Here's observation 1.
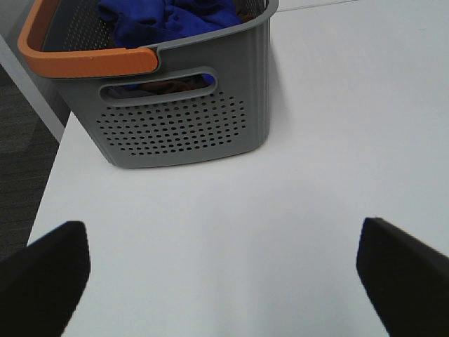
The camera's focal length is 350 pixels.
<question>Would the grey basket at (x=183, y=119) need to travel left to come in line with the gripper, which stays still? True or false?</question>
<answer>false</answer>
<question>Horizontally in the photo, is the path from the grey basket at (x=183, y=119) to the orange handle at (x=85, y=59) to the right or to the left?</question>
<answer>left</answer>
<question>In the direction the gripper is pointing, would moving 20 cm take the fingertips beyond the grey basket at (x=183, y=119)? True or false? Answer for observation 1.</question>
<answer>false</answer>
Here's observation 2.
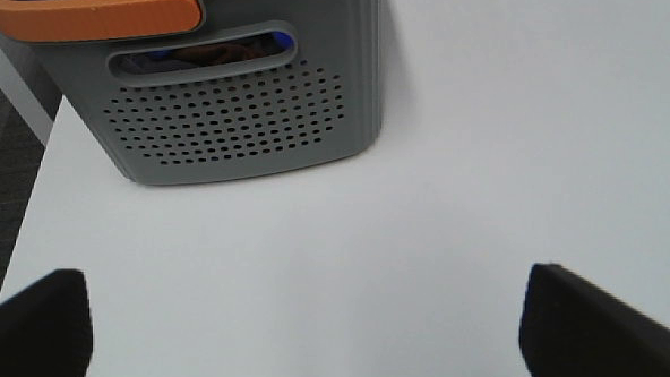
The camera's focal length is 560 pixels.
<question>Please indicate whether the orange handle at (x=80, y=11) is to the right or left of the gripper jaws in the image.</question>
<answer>left</answer>
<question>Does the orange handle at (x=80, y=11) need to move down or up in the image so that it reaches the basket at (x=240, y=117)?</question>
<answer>down</answer>
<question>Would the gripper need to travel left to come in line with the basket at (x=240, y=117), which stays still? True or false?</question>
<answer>true</answer>
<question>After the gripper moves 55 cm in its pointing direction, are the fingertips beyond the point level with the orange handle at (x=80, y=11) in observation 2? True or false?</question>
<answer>true</answer>
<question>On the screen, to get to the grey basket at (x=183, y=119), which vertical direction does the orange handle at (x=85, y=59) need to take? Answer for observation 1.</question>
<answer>down</answer>
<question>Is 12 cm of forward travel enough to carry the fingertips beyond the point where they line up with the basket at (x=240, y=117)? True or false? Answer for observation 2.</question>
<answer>false</answer>
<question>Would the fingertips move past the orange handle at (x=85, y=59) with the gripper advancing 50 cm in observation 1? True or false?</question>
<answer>true</answer>
